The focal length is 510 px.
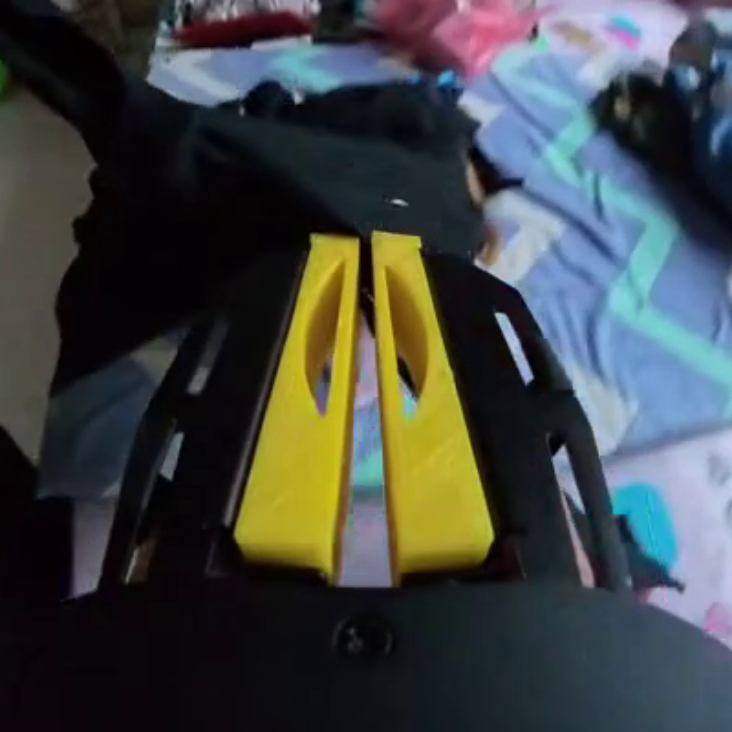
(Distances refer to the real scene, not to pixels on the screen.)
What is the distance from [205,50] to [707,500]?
1194mm

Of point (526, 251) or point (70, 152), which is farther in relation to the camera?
point (70, 152)

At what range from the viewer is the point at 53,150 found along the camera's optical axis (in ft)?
5.258

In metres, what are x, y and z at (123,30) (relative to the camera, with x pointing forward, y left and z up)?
(1.841, 1.133, 1.470)

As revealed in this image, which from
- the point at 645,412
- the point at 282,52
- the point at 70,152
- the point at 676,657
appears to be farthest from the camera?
the point at 70,152

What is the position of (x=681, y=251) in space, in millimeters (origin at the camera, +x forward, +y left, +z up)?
(688, -485, 152)

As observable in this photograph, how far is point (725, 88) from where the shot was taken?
2.104 feet

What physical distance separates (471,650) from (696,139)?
0.942 m

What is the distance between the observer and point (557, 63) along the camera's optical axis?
3.091 ft

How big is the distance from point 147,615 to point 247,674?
0.013 metres

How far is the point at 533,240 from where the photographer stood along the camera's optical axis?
27.11 inches

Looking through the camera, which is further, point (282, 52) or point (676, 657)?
point (282, 52)

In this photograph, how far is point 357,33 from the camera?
0.970 metres

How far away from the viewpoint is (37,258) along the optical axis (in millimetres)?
1394

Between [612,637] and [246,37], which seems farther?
[246,37]

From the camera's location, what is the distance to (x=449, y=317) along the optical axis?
93 millimetres

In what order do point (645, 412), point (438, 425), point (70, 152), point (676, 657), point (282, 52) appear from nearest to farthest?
point (676, 657)
point (438, 425)
point (645, 412)
point (282, 52)
point (70, 152)

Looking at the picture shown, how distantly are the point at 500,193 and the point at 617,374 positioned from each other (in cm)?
32.0

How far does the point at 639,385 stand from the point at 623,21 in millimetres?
1209

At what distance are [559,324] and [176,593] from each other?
634 millimetres

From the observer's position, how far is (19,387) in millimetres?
1213

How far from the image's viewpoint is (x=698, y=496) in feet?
1.818

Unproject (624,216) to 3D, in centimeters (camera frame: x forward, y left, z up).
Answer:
(71.9, -40.7, 21.6)
